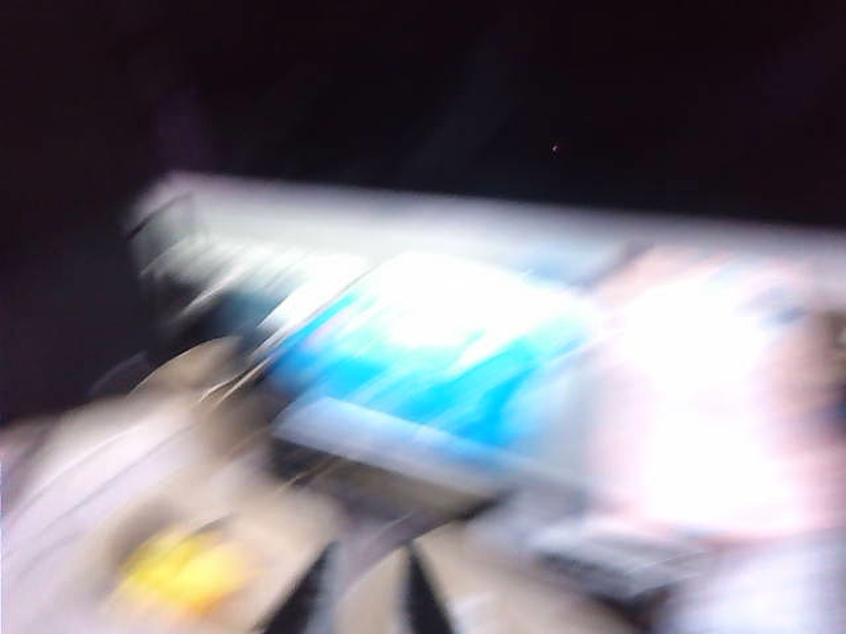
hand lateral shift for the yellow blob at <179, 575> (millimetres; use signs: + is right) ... -191
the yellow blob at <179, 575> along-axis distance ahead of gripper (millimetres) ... 228
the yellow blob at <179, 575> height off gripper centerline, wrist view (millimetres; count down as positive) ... +336
